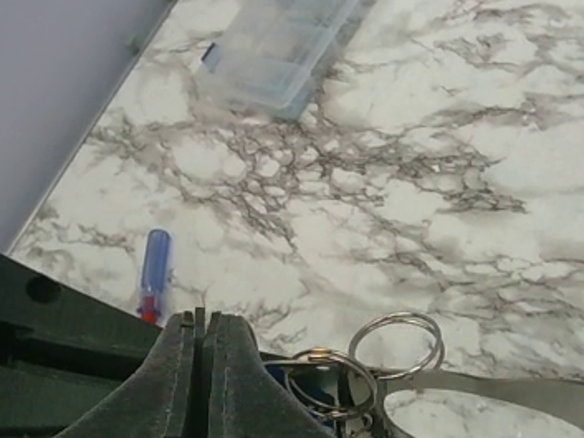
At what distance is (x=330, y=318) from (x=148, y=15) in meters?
0.593

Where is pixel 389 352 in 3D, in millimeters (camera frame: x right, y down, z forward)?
(78, 108, 524)

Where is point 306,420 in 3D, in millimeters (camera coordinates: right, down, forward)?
(2, 26, 84)

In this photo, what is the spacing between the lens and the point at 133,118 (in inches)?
31.95

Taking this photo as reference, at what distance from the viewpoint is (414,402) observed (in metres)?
0.496

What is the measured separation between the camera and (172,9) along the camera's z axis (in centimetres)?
89.8

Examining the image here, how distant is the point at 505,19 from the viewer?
25.67 inches

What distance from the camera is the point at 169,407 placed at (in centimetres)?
8.7

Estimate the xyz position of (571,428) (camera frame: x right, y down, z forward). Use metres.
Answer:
(0.189, 0.143, 0.447)

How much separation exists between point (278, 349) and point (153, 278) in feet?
0.525

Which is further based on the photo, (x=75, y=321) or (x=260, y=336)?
(x=260, y=336)

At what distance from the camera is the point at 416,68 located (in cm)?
66.5

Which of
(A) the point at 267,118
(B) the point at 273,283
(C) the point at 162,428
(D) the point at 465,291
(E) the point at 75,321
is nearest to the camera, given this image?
(C) the point at 162,428

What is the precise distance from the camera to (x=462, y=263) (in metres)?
0.539

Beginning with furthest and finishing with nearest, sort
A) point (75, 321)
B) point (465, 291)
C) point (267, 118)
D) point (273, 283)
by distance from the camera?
point (267, 118), point (273, 283), point (465, 291), point (75, 321)

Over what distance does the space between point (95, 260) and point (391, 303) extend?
0.345 metres

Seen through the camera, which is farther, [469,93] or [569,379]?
[469,93]

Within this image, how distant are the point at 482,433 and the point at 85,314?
0.376m

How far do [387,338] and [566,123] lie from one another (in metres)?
0.237

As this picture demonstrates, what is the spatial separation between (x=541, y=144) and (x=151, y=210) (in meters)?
0.399

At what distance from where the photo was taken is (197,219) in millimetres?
679

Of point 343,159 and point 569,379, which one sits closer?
point 569,379

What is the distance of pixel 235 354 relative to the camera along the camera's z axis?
0.364 ft
